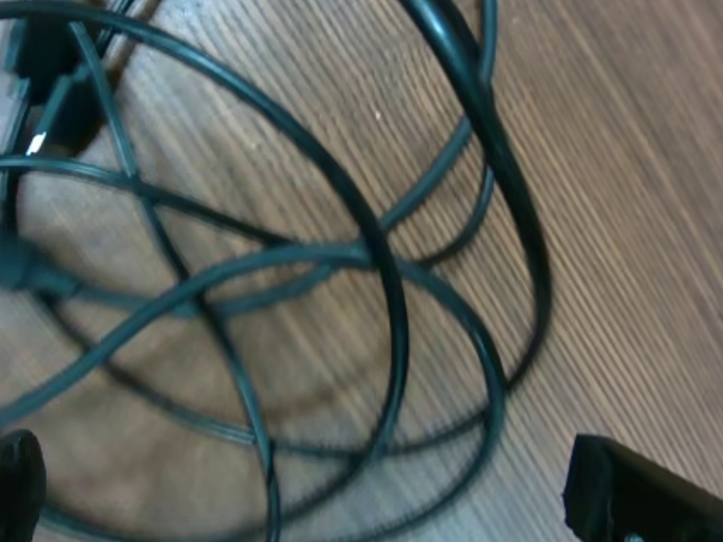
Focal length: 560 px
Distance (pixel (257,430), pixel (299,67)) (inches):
3.8
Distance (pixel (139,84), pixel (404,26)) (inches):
2.7
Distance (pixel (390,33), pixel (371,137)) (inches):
1.1
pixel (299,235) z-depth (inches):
5.7
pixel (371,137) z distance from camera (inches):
5.7
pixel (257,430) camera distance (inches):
5.8
